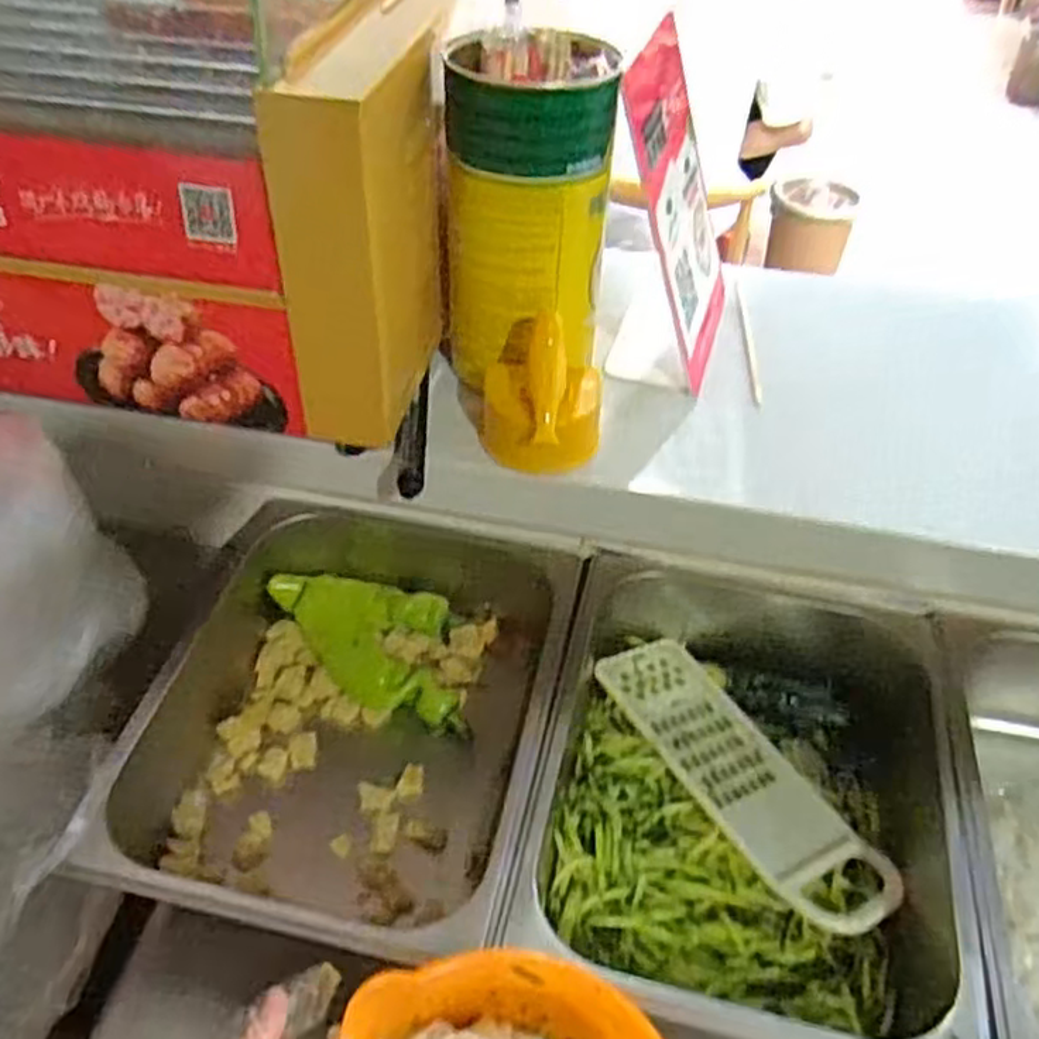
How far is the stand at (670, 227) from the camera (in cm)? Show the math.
Edges: (645, 43), (706, 370)
Actual span ≈ 22.0 cm
Span in pixels = √((706 − 645)² + (370 − 43)²) = 333 px
Focal length ≈ 900 px
Distance = focal length × actual span / span in pixels = 900 × 22.0 / 333 = 59.5 cm
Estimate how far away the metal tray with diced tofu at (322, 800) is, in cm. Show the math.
Edges: (388, 514), (279, 933)
Actual span ≈ 31.9 cm
Span in pixels = √((388 − 279)² + (933 − 514)²) = 433 px
Distance = focal length × actual span / span in pixels = 900 × 31.9 / 433 = 66.3 cm
